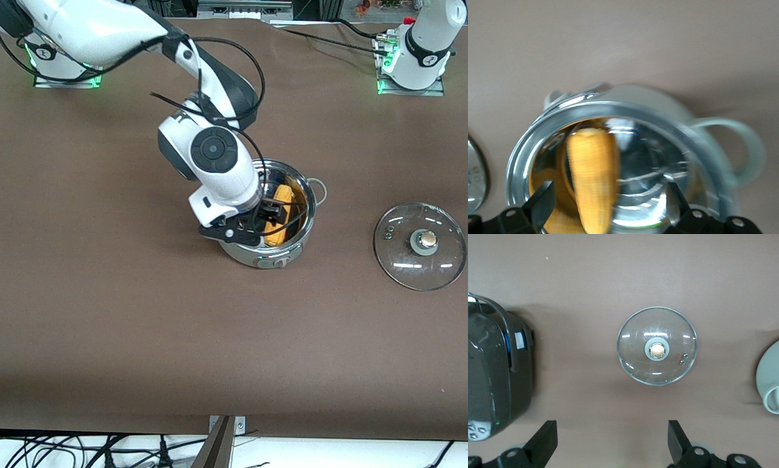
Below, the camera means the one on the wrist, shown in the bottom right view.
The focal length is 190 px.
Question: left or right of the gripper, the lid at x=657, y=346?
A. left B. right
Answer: B

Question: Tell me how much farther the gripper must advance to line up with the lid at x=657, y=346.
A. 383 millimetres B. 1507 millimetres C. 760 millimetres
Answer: A

